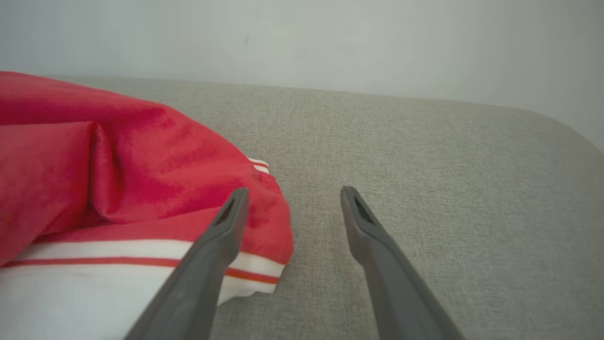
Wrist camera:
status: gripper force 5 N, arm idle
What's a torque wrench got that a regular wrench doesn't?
It lets you tighten a fastener to a specific torque.
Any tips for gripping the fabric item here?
Pinch a raised fold or the near edge gently and lift slowly so it doesn't slip or snag.
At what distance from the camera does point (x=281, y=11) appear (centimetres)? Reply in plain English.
34.8 centimetres from the camera.
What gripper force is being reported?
The reported gripper force is 5 N.
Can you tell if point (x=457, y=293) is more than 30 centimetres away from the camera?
no
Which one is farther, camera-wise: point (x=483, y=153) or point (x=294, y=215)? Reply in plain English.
That would be point (x=483, y=153).
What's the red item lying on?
A grey, textured surface.
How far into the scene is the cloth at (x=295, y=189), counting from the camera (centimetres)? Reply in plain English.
It's about 16.9 centimetres away.
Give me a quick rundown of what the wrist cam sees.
A bunched red and white piece of fabric with striped trim sits on the left of a grey textured surface. Two dark gripper fingers reach in from the bottom, and there's a plain pale background behind. The right side of the surface is clear.
